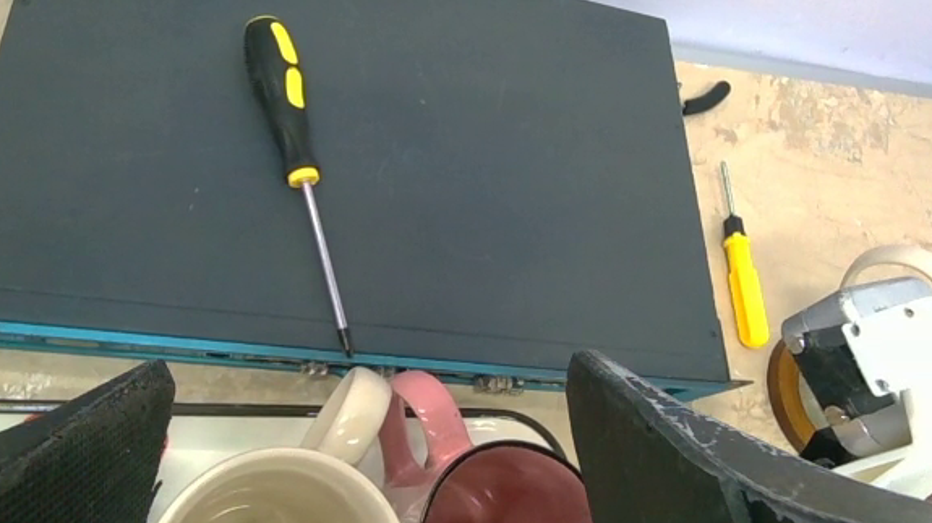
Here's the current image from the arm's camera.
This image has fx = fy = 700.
Is the black-and-yellow screwdriver at (269,47) less than 10 centimeters from where the fingers end?
(1) Yes
(2) No
(2)
Along the approach direction, how far is the small yellow screwdriver at (746,290) past the fingertips?
(1) 37.5 centimeters
(2) 14.6 centimeters
(3) 9.1 centimeters
(4) 23.4 centimeters
(4)
Relative to the gripper, is the small yellow screwdriver at (746,290) on the left?
(1) No
(2) Yes
(1)
